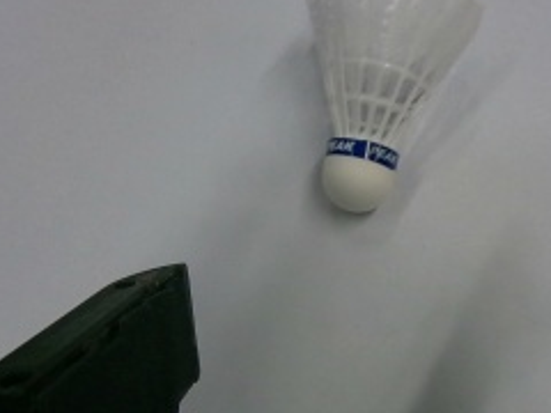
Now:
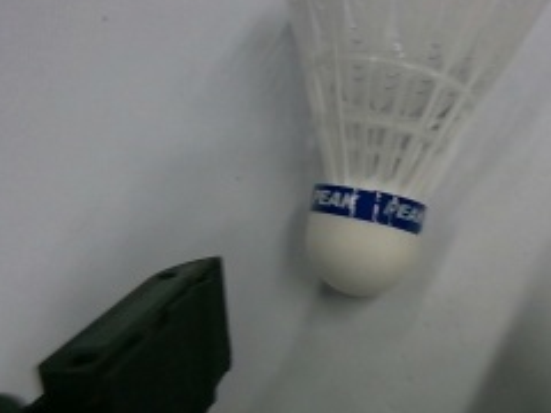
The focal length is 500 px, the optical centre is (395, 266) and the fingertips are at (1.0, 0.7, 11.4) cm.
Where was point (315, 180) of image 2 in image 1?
[329, 137]
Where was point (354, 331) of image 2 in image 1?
[351, 244]
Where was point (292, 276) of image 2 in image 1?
[313, 209]
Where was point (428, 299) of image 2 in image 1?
[402, 220]
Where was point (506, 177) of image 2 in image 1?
[457, 144]
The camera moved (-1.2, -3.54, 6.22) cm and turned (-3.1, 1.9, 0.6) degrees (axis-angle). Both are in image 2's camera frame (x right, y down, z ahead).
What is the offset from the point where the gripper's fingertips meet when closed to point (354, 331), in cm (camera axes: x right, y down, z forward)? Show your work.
Same point in image 1: (351, 244)
Lens distortion: small
Corrected for the turn = (351, 244) rotated by (3.1, -1.9, -0.6) degrees = (334, 217)
Disparity in y = 217 - 331 = -114 px
Pixels from centre = 217 - 266 = -49 px
Depth = (focal length × move down - pixels from centre × move ahead) / disparity = (500 × (-3.54) - (-49) × 6.22) / (-114) = (-1770 - (-304.78)) / (-114) = -1465.22 / (-114) = 12.9 cm
Right of the camera = (x - centre x) × depth / focal length = (354 - 395) × 12.9 / 500 = -1.1 cm
Down from the camera = (y - centre y) × depth / focal length = (331 - 266) × 12.9 / 500 = 1.7 cm
Offset = (right, down, depth) - fingertips = (-1.1, 1.7, 12.9) - (1.0, 0.7, 11.4) = (-2.1, 1.0, 1.5) cm
Would the fingertips close on that exact spot? maybe
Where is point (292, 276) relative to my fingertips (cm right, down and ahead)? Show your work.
Same point in image 1: (313, 209)
Lens distortion: small
Corrected for the turn = (313, 209) rotated by (3.1, -1.9, -0.6) degrees = (294, 182)
Disparity in y = 182 - 276 = -94 px
Pixels from centre = 182 - 266 = -84 px
Depth = (focal length × move down - pixels from centre × move ahead) / disparity = (500 × (-3.54) - (-84) × 6.22) / (-94) = (-1770 - (-522.48)) / (-94) = -1247.52 / (-94) = 13.3 cm
Right of the camera = (x - centre x) × depth / focal length = (292 - 395) × 13.3 / 500 = -2.7 cm
Down from the camera = (y - centre y) × depth / focal length = (276 - 266) × 13.3 / 500 = 0.3 cm
Offset = (right, down, depth) - fingertips = (-2.7, 0.3, 13.3) - (1.0, 0.7, 11.4) = (-3.7, -0.4, 1.9) cm
Would the fingertips close on that exact spot? no
